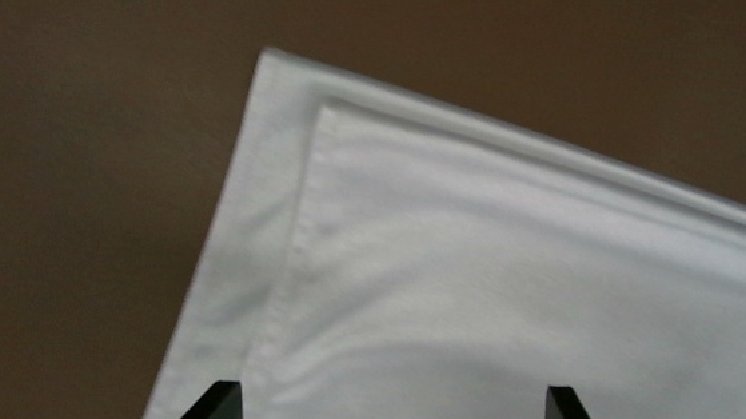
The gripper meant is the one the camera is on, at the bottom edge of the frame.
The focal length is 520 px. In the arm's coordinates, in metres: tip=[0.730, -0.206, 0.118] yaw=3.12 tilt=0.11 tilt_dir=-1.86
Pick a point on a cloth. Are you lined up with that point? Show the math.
Cloth: pixel (530, 288)
Going straight down, the gripper lands at: (402, 332)
Gap right in the picture ≈ 0.072 m
Gap up in the picture ≈ 0.022 m
Picture right, in the arm's axes = (cos(yaw), sin(yaw)) = (cos(3.12), sin(3.12)) = (-1.000, 0.022)
Picture up, in the arm's axes = (-sin(yaw), cos(yaw)) = (-0.022, -1.000)
Move = gap right × picture right + gap up × picture up = 0.072 × (-1.000, 0.022) + 0.022 × (-0.022, -1.000) = (-0.072, -0.020) m
Goal = tip + move = (0.730, -0.206) + (-0.072, -0.020) = (0.658, -0.226) m
Distance to move = √((-0.072)² + (-0.020)²) = 0.075 m
Lined up (within 0.02 m)? 0.075 ≥ 0.02, so no
